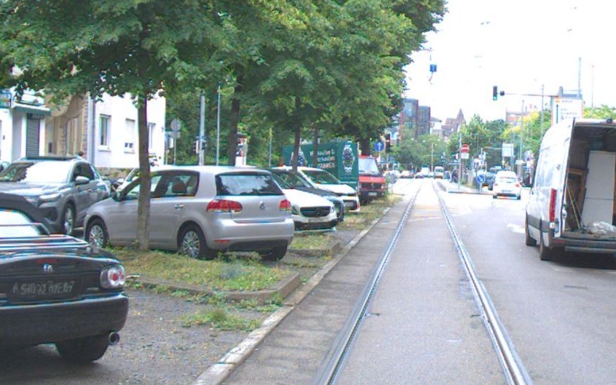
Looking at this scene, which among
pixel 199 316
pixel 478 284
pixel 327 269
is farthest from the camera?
pixel 327 269

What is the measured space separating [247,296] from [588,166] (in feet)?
35.4

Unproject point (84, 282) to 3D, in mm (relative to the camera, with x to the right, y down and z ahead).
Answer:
(-1486, 576, 8162)

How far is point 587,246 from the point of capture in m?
20.3

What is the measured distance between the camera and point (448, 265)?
779 inches

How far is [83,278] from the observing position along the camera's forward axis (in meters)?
8.17

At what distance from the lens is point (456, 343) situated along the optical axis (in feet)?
35.3

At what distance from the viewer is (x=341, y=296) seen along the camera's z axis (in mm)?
14662

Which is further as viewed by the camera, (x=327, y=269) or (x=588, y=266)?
(x=588, y=266)

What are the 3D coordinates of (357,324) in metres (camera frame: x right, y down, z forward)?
(0.50, 1.28, 11.99)

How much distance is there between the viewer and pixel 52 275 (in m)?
8.17

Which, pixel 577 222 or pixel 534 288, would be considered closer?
pixel 534 288

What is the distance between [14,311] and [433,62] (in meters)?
44.6

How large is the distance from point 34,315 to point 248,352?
217cm

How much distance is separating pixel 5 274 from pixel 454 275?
10.8 m

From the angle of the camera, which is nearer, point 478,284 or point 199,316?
point 199,316

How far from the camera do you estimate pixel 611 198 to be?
2196cm

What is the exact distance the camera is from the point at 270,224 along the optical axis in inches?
726

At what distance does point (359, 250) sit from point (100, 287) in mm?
14670

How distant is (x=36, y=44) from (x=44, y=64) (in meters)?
0.47

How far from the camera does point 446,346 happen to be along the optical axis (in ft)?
35.1

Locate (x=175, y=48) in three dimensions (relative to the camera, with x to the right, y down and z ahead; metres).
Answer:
(-1.66, -1.75, 15.29)

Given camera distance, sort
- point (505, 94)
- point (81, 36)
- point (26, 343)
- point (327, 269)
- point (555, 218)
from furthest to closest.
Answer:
1. point (505, 94)
2. point (555, 218)
3. point (327, 269)
4. point (81, 36)
5. point (26, 343)
